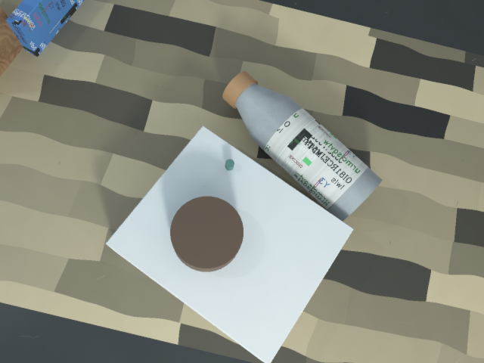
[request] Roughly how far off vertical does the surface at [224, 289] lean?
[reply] ~90°.
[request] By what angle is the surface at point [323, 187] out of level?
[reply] ~55°.
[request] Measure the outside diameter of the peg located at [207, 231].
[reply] ~5 centimeters.
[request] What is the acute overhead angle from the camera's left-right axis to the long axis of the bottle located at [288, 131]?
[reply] ~44°.
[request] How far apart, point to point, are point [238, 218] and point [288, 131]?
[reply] ~9 centimeters.
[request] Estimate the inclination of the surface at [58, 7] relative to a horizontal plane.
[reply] ~90°.
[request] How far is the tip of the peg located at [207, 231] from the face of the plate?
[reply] ~2 centimeters.
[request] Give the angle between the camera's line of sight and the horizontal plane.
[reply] ~71°.
